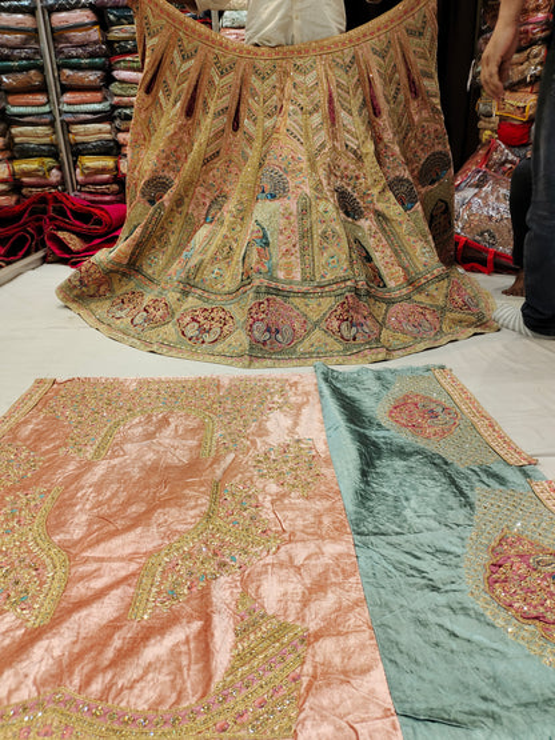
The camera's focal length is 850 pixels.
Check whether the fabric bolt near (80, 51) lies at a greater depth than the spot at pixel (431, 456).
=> yes
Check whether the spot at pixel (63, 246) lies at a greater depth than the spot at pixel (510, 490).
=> yes
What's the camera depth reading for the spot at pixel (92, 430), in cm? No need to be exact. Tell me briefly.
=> 205 cm, roughly.
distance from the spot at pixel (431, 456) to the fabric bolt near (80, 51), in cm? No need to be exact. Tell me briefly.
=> Looks like 370 cm.
